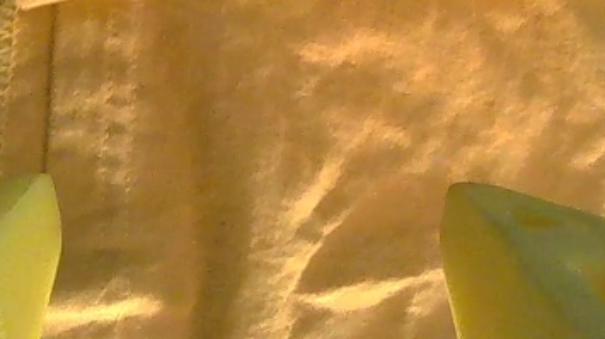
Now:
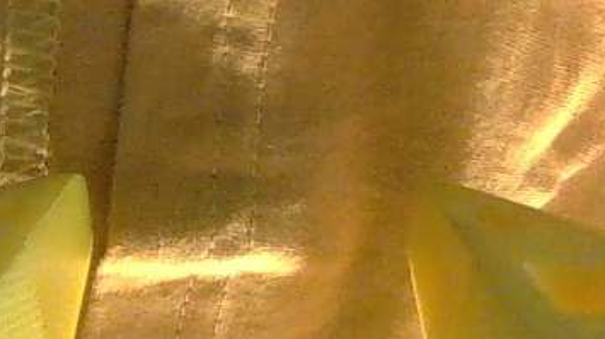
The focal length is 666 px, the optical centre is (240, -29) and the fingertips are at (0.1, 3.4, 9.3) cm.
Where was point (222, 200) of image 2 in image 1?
[107, 266]
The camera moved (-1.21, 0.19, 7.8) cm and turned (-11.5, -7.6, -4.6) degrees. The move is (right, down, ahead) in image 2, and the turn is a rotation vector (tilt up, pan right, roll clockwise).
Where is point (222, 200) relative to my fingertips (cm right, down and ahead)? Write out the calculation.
Same point in image 1: (107, 266)
Lens distortion: small
Corrected for the turn = (107, 266) rotated by (11.5, 7.6, 4.6) degrees = (186, 106)
Parallax in y = 106 - 200 = -94 px
Pixels from centre = 106 - (-29) = 135 px
Depth = (focal length × move down - pixels from centre × move ahead) / parallax = (666 × 0.19 - 135 × 7.8) / (-94) = (126.54 - 1053) / (-94) = -926.46 / (-94) = 9.9 cm
Right of the camera = (x - centre x) × depth / focal length = (222 - 240) × 9.9 / 666 = -0.3 cm
Down from the camera = (y - centre y) × depth / focal length = (200 - (-29)) × 9.9 / 666 = 3.4 cm
Offset = (right, down, depth) - fingertips = (-0.3, 3.4, 9.9) - (0.1, 3.4, 9.3) = (-0.4, 0.0, 0.6) cm
Between the fingers? yes
